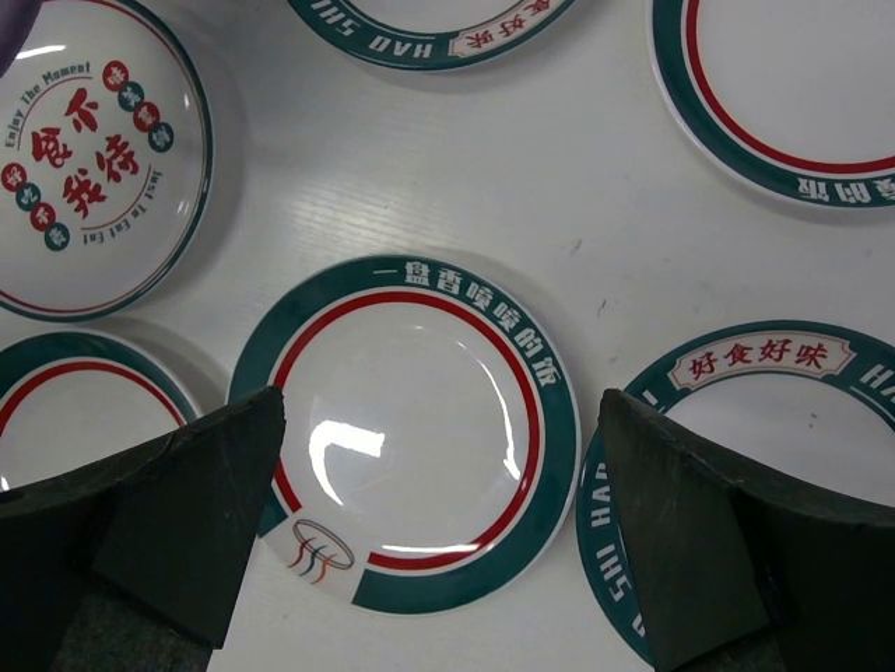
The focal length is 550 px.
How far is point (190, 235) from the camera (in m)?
0.315
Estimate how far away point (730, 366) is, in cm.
28.0
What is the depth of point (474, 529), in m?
0.305
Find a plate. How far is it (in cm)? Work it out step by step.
Location: (424, 483)
Endpoints: (371, 258), (448, 608)
Apparent size = sqrt((448 - 371)**2 + (608 - 258)**2) = 358 px
Physical size ~ 19.5 cm
Distance from the camera = focal length * physical size / apparent size = 550 * 19.5 / 358 = 30.0 cm
